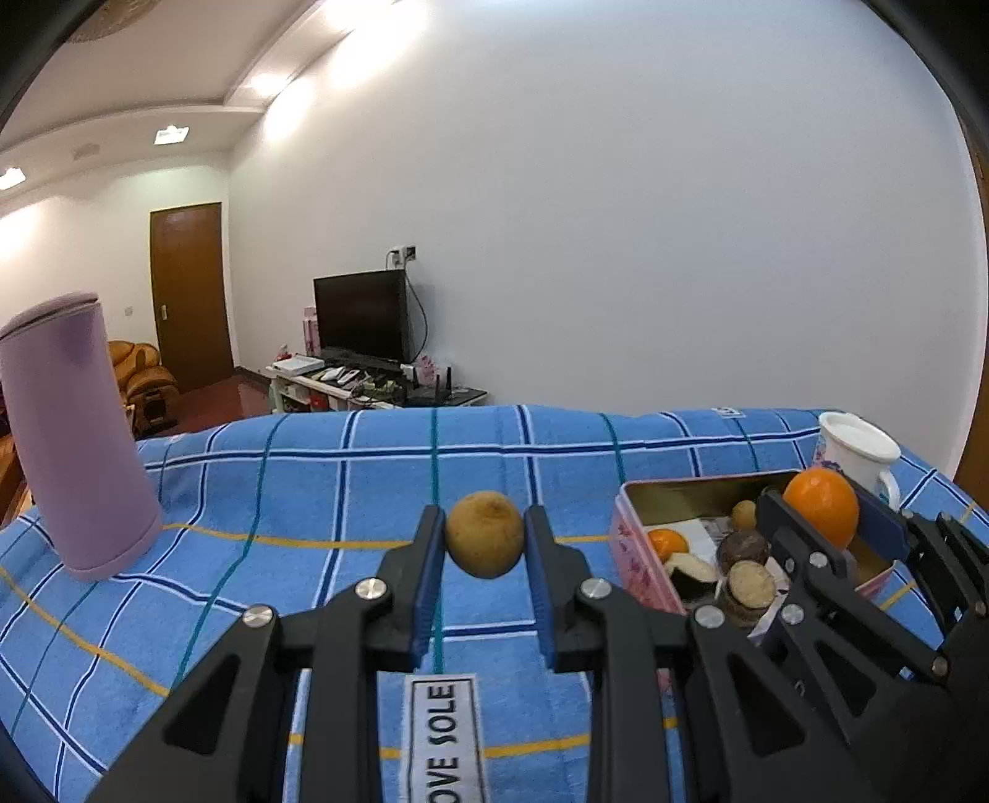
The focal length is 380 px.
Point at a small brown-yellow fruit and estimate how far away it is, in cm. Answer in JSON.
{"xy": [486, 532], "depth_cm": 10.6}
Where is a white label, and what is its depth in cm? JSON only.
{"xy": [442, 735], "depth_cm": 13.3}
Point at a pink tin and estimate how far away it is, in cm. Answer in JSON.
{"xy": [636, 544], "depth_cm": 21.3}
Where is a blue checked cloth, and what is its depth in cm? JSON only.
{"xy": [347, 487], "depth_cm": 29.3}
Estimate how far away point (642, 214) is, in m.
1.044
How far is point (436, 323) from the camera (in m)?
1.710
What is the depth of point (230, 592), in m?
0.201
